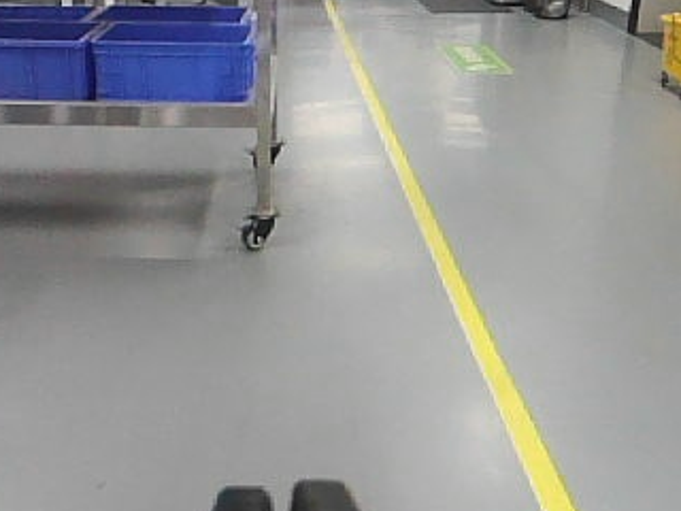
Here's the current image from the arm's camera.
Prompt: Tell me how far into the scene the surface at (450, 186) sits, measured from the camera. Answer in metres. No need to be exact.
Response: 3.4

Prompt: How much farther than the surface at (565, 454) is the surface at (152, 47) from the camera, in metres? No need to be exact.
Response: 0.8

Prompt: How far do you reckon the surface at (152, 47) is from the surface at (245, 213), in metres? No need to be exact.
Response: 0.6

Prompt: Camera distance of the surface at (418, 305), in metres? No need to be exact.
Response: 2.5

